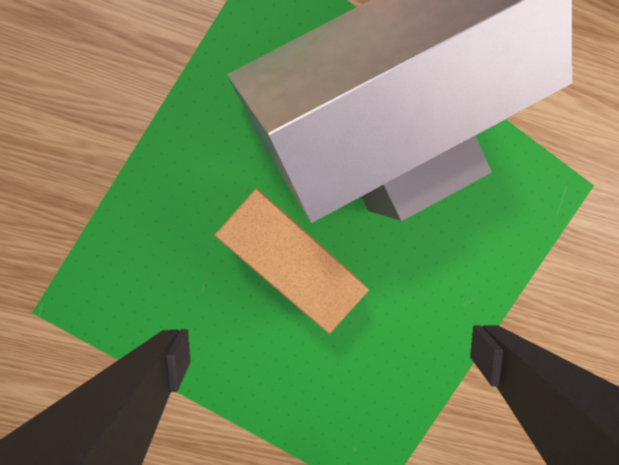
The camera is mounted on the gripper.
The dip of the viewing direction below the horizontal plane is 81°.
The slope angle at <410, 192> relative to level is 0°.
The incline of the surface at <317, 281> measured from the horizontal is 0°.
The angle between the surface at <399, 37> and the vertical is 28°.
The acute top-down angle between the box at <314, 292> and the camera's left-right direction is 42°.
